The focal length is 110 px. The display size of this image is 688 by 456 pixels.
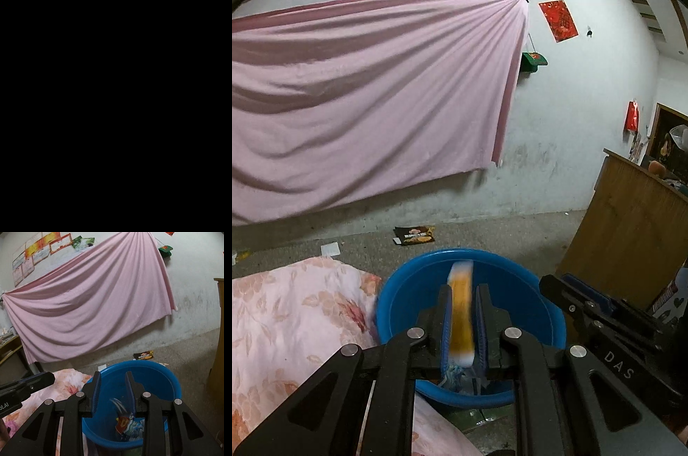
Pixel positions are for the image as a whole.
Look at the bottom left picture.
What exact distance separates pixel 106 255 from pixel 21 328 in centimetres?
119.1

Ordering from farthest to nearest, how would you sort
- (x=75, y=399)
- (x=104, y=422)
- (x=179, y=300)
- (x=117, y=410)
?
(x=179, y=300), (x=117, y=410), (x=104, y=422), (x=75, y=399)

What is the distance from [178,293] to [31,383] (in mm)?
1292

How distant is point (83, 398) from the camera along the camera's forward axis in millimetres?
71

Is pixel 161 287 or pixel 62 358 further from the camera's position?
pixel 62 358

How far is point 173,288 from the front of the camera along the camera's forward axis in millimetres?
871

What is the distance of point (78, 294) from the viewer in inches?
34.03

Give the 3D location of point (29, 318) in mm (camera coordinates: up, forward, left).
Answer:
(299, 891, 914)

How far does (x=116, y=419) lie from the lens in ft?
1.22

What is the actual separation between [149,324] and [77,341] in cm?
75.6

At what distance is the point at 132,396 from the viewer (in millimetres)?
76

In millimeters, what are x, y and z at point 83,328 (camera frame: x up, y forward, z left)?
(153, 983, 269)

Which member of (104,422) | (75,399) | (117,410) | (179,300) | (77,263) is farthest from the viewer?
(179,300)

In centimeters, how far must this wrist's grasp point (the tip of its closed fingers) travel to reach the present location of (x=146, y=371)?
21.5

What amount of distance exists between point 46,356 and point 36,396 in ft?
3.11

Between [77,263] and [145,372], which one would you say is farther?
[77,263]

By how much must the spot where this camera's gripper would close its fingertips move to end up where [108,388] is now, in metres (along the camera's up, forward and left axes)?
(-0.114, 0.214, 0.013)

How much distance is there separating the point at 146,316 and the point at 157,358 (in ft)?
1.42

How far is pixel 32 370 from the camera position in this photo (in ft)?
4.19

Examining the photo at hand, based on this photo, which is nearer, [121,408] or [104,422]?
[104,422]

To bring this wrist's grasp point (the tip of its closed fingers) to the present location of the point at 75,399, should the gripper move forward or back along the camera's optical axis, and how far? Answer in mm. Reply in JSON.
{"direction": "back", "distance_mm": 60}

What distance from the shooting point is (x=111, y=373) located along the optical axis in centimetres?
33.9

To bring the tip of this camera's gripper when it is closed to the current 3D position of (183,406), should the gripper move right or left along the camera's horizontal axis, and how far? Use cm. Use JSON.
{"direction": "right", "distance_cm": 5.3}

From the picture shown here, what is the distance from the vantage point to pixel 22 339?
931mm

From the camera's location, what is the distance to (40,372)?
1219 mm

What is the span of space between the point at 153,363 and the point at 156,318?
765mm

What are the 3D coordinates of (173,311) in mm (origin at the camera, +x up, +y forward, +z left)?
(352, 970, -670)
